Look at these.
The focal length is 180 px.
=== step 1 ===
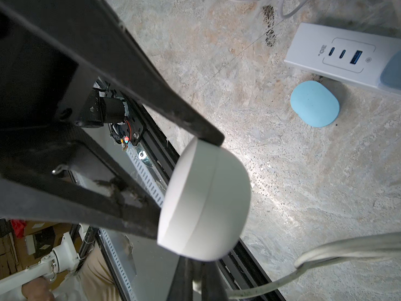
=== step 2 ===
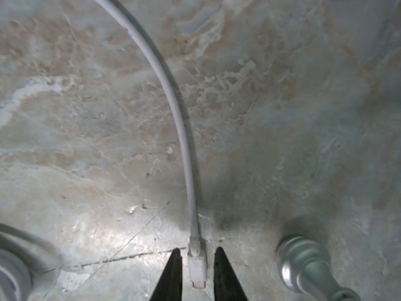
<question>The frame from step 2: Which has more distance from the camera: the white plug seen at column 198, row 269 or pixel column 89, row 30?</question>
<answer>the white plug seen at column 198, row 269</answer>
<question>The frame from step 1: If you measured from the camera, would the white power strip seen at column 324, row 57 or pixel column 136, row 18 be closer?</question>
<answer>the white power strip seen at column 324, row 57</answer>
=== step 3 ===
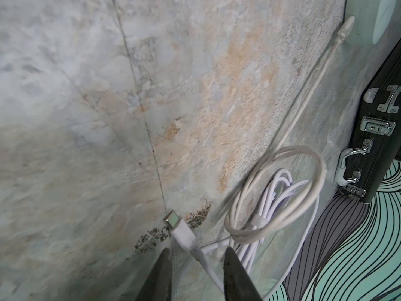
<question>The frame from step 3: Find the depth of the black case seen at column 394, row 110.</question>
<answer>around 28.3 centimeters</answer>
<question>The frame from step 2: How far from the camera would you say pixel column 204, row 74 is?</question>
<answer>around 9.2 centimeters</answer>
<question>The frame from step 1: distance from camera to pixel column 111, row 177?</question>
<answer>around 9.7 centimeters</answer>
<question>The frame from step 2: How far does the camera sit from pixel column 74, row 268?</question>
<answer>around 10.9 centimeters</answer>
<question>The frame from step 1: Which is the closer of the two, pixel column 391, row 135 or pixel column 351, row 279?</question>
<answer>pixel column 391, row 135</answer>
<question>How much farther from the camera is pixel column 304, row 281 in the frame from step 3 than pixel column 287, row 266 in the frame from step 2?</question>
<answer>33.0 centimeters</answer>
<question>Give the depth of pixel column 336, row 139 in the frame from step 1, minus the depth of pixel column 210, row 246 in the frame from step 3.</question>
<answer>9.1 centimeters</answer>
